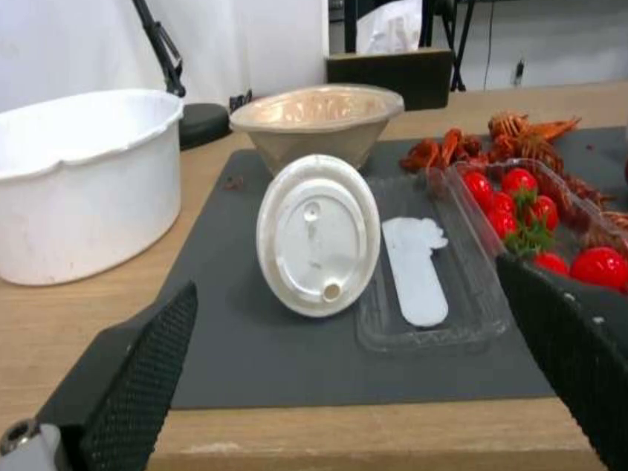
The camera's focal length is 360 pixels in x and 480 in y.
farther of point 565,315 and point 253,409: point 253,409
more distant of the white cup lid near 317,234 / point 473,78: point 473,78
spatial distance the white cup lid near 317,234 to point 31,318: 25.6 cm
3D dist point 93,120 to point 253,409: 39.3 cm
